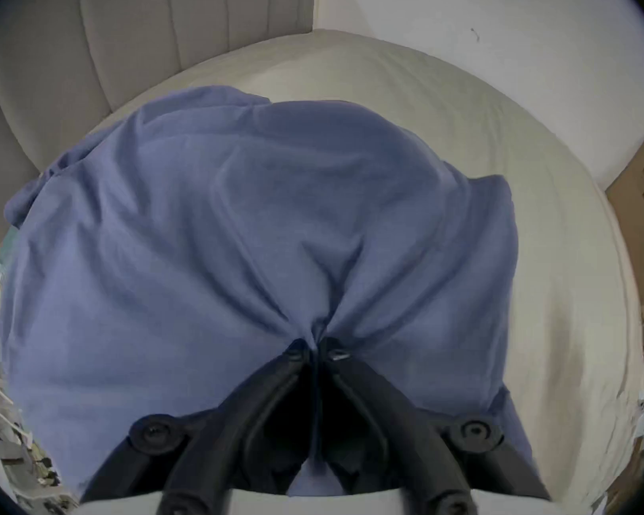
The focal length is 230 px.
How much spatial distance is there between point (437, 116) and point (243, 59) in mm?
365

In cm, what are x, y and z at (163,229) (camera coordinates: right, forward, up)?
(-9.6, 11.5, 1.6)

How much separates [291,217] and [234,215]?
32 millimetres

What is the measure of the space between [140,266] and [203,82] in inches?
12.35

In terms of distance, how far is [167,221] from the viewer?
0.117m

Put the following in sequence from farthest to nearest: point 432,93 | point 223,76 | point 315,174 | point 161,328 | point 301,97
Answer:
point 432,93, point 223,76, point 301,97, point 315,174, point 161,328

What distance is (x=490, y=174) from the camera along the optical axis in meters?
0.194

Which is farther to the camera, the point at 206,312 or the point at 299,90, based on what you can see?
the point at 299,90

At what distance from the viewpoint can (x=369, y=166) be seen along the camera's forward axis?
0.134 metres

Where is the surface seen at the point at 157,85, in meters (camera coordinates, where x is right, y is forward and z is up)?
(-0.295, 0.252, 0.308)

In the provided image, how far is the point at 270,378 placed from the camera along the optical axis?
0.243 feet

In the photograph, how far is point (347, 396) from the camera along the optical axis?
0.222 ft

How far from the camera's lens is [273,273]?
0.109 m

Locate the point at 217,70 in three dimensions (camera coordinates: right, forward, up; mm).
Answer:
(-177, 270, 320)

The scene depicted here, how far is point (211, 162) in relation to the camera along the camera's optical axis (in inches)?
5.10

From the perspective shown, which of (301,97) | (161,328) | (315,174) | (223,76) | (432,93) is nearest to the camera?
(161,328)

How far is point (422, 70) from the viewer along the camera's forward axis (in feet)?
1.186

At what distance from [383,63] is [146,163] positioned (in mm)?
469

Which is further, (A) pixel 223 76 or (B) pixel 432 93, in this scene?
(B) pixel 432 93

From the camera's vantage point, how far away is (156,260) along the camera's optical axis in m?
0.106

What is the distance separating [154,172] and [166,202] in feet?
0.114

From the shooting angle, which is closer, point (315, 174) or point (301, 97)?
point (315, 174)
